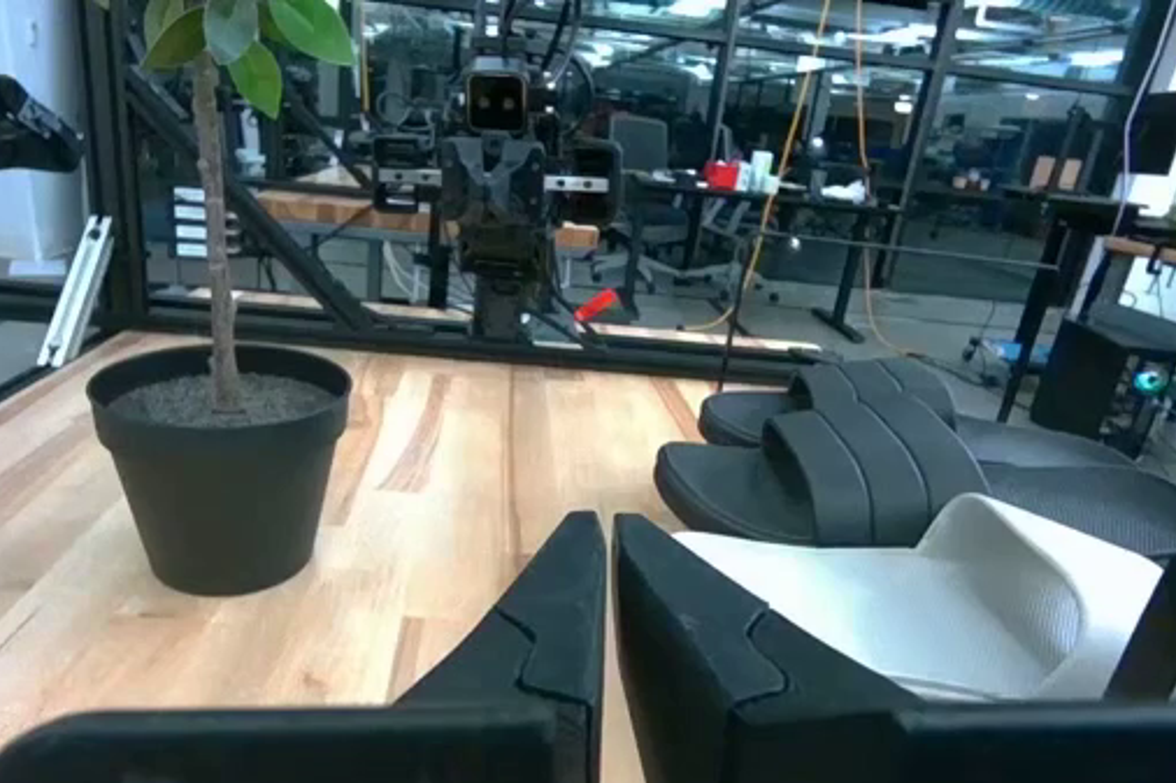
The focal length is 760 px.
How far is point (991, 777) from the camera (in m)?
0.036
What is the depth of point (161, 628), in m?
0.345
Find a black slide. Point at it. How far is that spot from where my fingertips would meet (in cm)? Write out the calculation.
Where the fingertips would meet: at (624, 543), depth ~ 10.9 cm
Black slide: at (858, 468), depth ~ 36.8 cm
Ahead = object depth - fingertip depth = 36.8 - 10.9 = 25.9 cm
Right of the fingertips ~ 13.9 cm
Down from the fingertips ~ 0.8 cm
Total distance = sqrt(ahead**2 + right**2 + down**2) = sqrt(25.9**2 + 13.9**2 + 0.8**2) = 29.4 cm
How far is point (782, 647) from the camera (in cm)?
6.8
